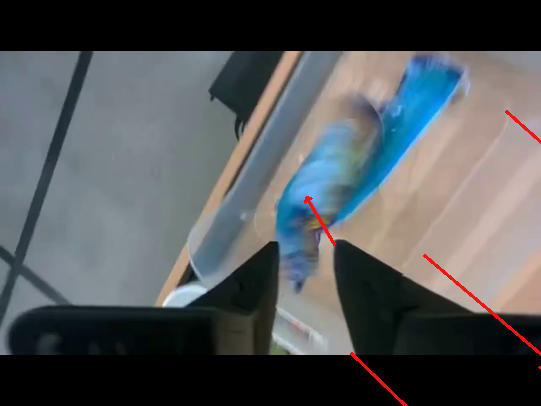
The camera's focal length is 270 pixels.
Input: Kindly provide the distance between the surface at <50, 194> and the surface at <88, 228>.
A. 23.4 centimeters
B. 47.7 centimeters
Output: A. 23.4 centimeters
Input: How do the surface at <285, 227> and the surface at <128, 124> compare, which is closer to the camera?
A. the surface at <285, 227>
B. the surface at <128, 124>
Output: A. the surface at <285, 227>
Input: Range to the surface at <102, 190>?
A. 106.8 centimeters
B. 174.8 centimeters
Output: A. 106.8 centimeters
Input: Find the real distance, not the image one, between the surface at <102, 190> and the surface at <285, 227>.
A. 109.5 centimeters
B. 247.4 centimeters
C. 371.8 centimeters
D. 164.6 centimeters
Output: A. 109.5 centimeters
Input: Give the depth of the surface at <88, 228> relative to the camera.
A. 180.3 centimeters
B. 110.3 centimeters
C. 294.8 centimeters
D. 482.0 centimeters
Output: B. 110.3 centimeters
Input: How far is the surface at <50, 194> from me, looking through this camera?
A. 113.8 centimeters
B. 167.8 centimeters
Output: A. 113.8 centimeters
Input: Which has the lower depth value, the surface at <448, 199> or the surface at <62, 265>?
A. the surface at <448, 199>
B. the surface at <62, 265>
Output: A. the surface at <448, 199>
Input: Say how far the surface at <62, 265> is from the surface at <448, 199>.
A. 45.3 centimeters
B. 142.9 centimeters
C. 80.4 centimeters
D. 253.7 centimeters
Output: B. 142.9 centimeters
